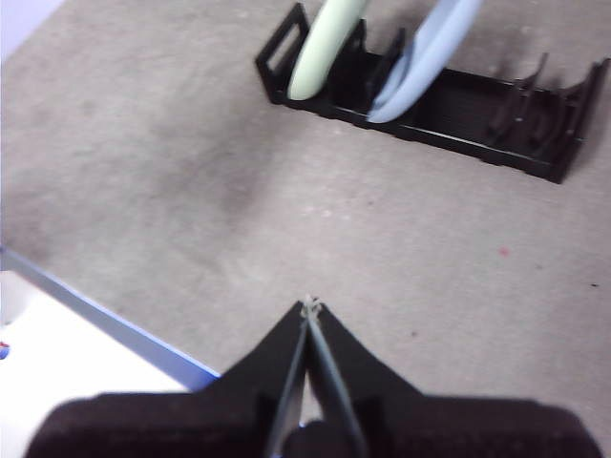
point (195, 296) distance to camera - 52 centimeters.
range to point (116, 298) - 54 centimeters.
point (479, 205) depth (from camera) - 50 centimeters.
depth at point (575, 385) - 40 centimeters.
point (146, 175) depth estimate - 62 centimeters.
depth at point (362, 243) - 51 centimeters.
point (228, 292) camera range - 51 centimeters.
